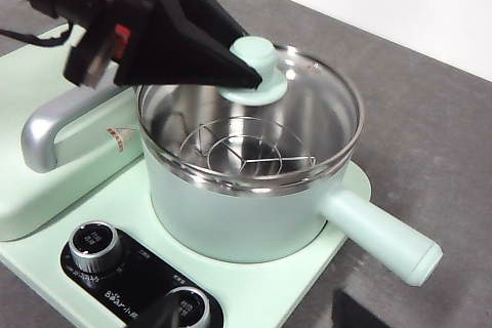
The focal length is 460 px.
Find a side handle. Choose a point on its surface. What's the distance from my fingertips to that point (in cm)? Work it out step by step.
Where the fingertips would meet: pixel (257, 307), depth ≈ 12.3 cm
Side handle: pixel (402, 248), depth ≈ 29.0 cm
Ahead = object depth − fingertip depth = 29.0 − 12.3 = 16.7 cm
Right of the fingertips ≈ 9.2 cm
Down from the fingertips ≈ 0.3 cm
Distance = √(ahead² + right² + down²) = √(16.7² + 9.2² + 0.3²) = 19.1 cm
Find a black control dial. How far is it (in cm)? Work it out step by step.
Position in the image: (94, 243)
Opposite edges: (88, 223), (102, 272)
Size in pixels = √((102 − 88)² + (272 − 223)²) = 51 px
True size ≈ 3.7 cm
Distance from the camera = focal length × true size ÷ size in pixels = 460 × 3.7 ÷ 51 = 33.4 cm
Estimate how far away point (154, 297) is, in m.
0.316
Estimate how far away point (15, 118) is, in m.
0.376
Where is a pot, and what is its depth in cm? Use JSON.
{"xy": [268, 192], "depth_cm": 28.6}
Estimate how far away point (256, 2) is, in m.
0.711
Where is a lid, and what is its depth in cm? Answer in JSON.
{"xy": [231, 144], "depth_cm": 37.1}
